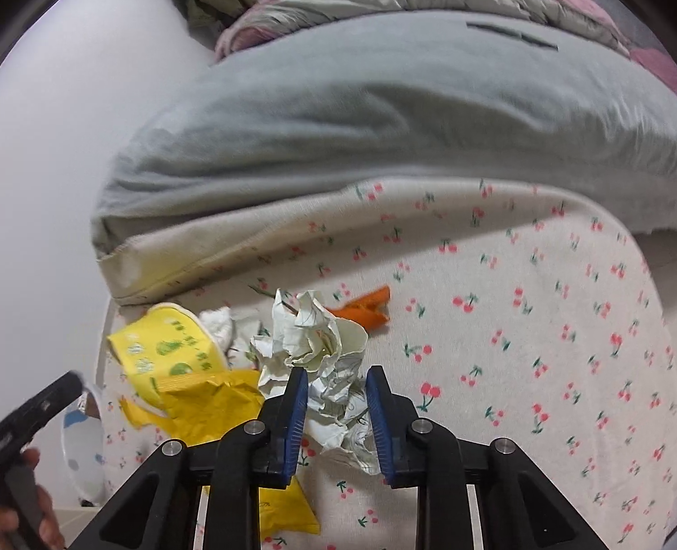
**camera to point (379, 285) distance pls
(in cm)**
19.9 centimetres

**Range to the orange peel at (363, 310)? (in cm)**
17.7 centimetres

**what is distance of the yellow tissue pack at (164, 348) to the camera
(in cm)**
15.7 centimetres

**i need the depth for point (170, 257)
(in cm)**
20.0 centimetres

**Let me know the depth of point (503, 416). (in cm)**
13.1 centimetres

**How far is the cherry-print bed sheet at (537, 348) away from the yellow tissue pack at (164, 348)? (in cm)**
25.2 centimetres

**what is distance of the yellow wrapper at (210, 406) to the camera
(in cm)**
13.7 centimetres

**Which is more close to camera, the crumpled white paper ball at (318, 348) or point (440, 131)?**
The crumpled white paper ball at (318, 348)

